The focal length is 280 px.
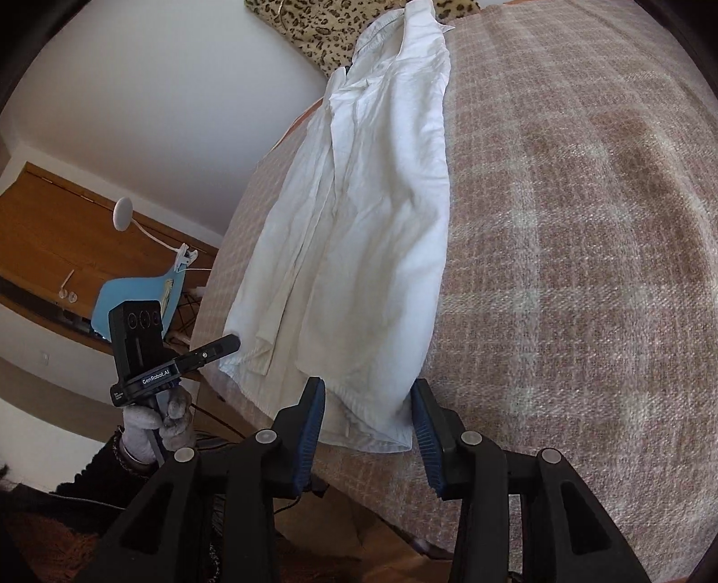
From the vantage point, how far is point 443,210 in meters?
0.136

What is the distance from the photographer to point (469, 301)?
0.111 metres

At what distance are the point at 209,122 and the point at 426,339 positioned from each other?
104.9 cm

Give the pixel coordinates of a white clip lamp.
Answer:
[122, 215]

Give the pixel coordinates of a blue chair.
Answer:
(133,297)

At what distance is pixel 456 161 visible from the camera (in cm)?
14.9

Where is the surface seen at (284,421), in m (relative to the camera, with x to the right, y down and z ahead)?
(-0.025, 0.043, 0.084)

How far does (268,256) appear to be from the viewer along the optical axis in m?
0.268

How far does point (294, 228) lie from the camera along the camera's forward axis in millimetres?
254

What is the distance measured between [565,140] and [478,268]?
87mm

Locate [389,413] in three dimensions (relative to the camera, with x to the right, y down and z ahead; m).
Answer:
(0.013, 0.051, 0.110)

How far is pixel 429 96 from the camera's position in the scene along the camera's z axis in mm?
182

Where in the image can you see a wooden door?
(43, 234)

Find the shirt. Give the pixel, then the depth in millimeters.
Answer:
(374, 224), 172 millimeters

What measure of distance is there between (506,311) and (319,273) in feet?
0.406

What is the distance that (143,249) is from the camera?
3.989ft

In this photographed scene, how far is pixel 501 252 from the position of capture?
0.357 ft

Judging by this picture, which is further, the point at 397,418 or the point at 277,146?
the point at 277,146

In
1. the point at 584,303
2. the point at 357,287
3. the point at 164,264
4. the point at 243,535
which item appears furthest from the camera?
the point at 164,264

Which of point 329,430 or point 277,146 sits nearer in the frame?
point 329,430

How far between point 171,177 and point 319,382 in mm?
1507
